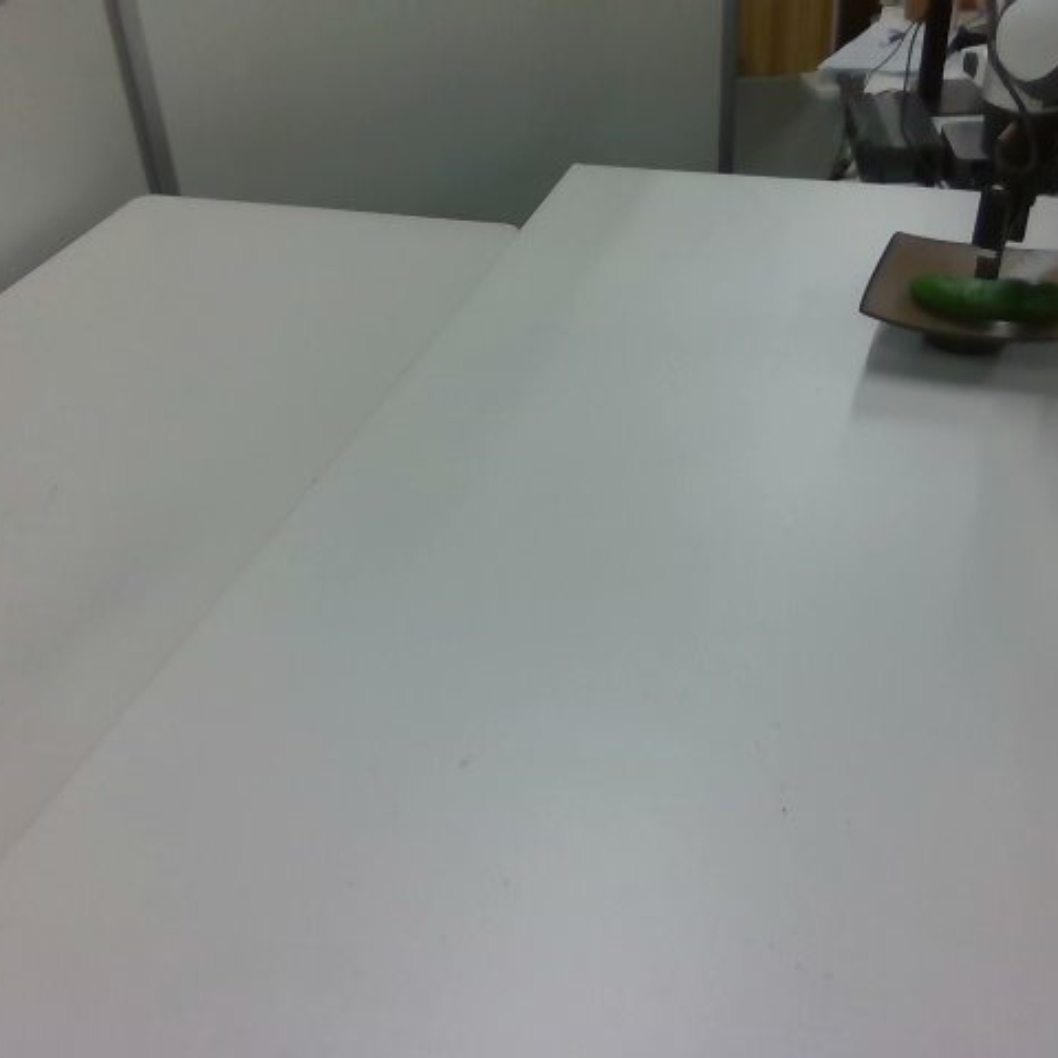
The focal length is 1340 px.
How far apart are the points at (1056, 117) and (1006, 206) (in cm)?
9.0
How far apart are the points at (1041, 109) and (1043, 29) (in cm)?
16.6
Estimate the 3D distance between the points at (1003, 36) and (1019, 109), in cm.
15.4
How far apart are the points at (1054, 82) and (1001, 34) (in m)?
0.06
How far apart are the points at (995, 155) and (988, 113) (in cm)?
4.0
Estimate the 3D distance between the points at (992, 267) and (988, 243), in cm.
3.8
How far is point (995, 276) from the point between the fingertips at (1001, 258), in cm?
4.8
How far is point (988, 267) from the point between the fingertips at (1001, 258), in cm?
5.5
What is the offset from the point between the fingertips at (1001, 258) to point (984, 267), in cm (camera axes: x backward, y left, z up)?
4.3, 3.4, -1.7
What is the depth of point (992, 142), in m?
1.29
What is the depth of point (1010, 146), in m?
1.28
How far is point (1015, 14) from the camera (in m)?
1.11
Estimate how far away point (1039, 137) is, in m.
1.26
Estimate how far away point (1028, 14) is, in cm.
109.6
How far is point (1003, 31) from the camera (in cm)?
112.0
